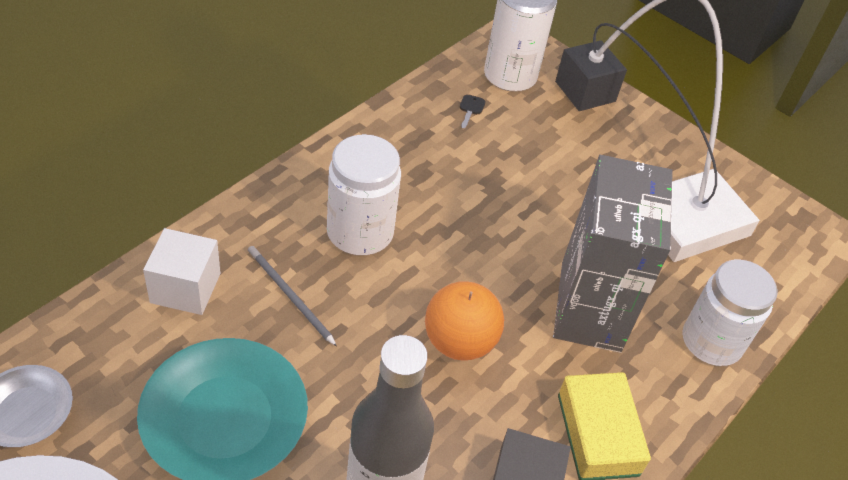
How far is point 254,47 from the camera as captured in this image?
228.6cm

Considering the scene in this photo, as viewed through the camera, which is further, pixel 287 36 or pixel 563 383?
pixel 287 36

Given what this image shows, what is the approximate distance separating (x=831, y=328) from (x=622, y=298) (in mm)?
1244

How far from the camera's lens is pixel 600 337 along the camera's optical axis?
90.9 centimetres

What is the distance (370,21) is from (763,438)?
1349mm

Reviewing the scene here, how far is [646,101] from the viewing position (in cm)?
116.4

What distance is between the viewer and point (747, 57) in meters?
2.430

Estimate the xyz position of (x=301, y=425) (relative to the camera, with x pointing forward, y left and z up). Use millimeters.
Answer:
(817, 105, -158)

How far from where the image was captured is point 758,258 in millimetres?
1018

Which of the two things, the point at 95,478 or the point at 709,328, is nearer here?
the point at 95,478

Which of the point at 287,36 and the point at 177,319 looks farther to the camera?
the point at 287,36

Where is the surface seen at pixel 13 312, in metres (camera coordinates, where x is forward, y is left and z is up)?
(1.747, 0.750, -0.132)

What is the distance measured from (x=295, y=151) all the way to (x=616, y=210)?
0.388 meters

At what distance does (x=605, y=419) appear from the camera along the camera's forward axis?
2.734 ft

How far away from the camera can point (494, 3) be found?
2496 mm

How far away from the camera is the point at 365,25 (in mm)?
2383

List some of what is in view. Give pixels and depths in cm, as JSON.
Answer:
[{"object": "bowl", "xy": [32, 404], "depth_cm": 81.9}, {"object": "jar", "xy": [363, 194], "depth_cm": 89.3}]

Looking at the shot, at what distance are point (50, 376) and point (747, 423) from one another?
1.323 metres
